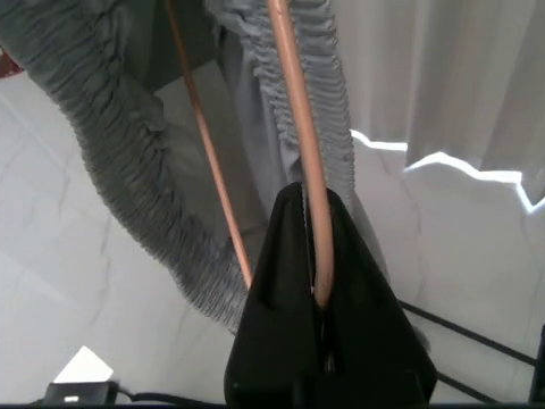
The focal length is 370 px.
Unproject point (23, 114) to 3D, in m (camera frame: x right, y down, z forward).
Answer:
(-1.531, -0.555, 2.247)

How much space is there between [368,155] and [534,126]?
568 mm

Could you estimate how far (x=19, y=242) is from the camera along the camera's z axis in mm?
1565

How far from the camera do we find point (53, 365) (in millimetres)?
1196

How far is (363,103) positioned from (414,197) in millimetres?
404

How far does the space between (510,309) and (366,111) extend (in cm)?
83.4

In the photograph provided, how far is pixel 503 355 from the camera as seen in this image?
966mm

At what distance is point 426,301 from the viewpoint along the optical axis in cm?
109.8

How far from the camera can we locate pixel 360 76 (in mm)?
1334

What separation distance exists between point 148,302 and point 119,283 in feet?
0.506

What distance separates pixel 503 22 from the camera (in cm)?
93.5

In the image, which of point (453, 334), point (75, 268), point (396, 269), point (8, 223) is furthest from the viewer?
point (8, 223)

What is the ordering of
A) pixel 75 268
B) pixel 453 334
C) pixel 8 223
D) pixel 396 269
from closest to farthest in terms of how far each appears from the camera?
pixel 453 334 → pixel 396 269 → pixel 75 268 → pixel 8 223

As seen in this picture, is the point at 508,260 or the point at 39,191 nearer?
the point at 508,260

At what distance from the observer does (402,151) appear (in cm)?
146.3

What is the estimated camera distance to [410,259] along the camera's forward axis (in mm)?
1188

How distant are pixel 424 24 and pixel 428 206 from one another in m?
0.594

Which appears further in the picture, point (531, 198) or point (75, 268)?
point (75, 268)

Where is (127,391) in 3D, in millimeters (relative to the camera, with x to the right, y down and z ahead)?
(-437, 564, 1102)

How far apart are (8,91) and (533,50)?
293.1cm

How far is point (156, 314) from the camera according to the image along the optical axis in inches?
48.91

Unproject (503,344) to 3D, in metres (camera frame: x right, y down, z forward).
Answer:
(0.626, 0.380, 0.982)

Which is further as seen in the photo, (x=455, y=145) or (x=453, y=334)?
(x=455, y=145)
